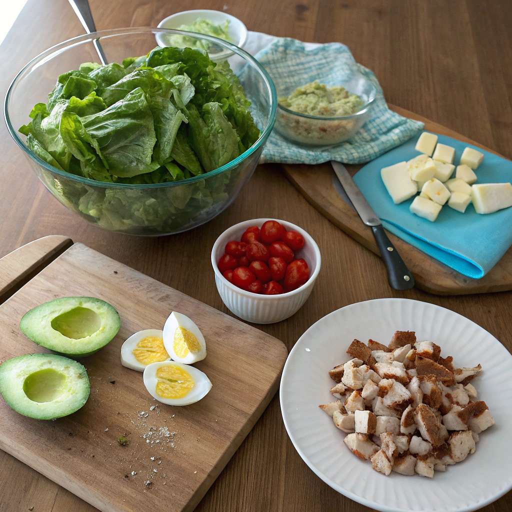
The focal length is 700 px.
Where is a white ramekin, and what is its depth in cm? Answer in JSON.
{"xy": [256, 300], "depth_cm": 69.0}
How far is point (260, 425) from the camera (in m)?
0.664
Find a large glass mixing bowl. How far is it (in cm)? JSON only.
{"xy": [145, 197], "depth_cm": 68.7}
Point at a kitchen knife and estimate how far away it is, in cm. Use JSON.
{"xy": [379, 233], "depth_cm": 79.7}
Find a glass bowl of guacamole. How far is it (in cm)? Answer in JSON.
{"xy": [325, 111], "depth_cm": 89.1}
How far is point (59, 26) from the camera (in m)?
1.063
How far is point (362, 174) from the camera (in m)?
0.878
